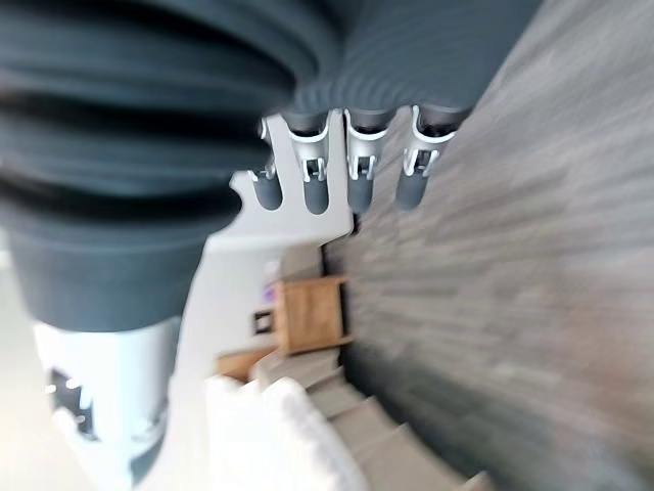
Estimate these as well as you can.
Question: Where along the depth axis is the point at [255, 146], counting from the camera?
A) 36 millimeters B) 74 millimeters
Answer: B) 74 millimeters

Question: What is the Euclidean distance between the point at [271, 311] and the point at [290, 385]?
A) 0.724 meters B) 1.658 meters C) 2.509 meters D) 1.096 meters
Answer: A) 0.724 meters

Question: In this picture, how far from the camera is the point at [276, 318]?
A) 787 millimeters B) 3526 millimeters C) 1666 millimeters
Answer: C) 1666 millimeters

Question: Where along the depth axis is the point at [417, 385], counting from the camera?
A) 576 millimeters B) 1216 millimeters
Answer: B) 1216 millimeters

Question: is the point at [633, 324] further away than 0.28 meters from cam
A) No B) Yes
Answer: B) Yes

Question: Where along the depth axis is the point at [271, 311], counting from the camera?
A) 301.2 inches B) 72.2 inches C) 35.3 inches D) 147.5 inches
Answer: B) 72.2 inches

